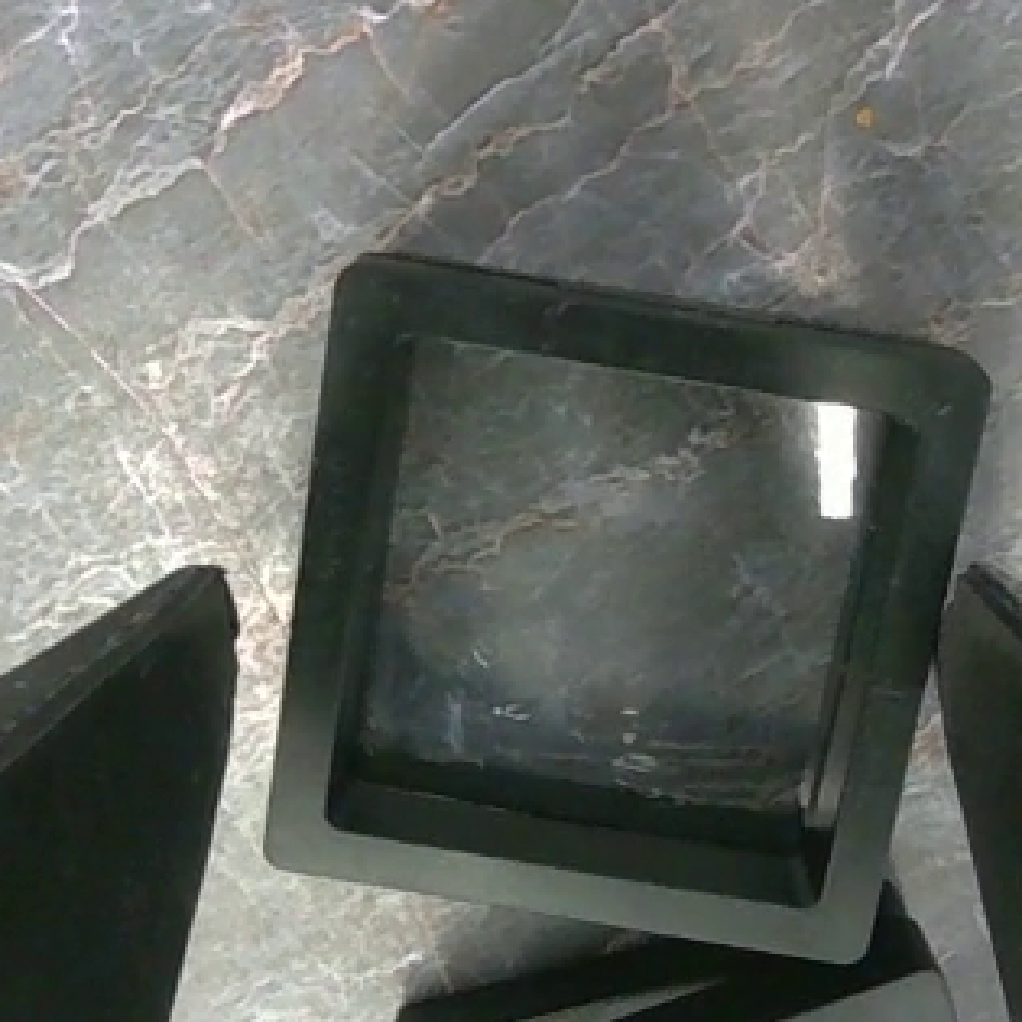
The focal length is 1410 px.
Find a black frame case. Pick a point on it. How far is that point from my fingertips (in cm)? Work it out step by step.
Where the fingertips would meet: pixel (584, 594), depth ≈ 15.0 cm
Black frame case: pixel (352, 828), depth ≈ 16.1 cm
Forward = object depth − fingertip depth = 16.1 − 15.0 = 1.1 cm
Right of the fingertips ≈ -2.7 cm
Down from the fingertips ≈ 2.8 cm
Total distance = √(forward² + right² + down²) = √(1.1² + (-2.7)² + 2.8²) = 4.0 cm
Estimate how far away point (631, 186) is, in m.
0.161
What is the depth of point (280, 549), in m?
0.172
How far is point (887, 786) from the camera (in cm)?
15.8
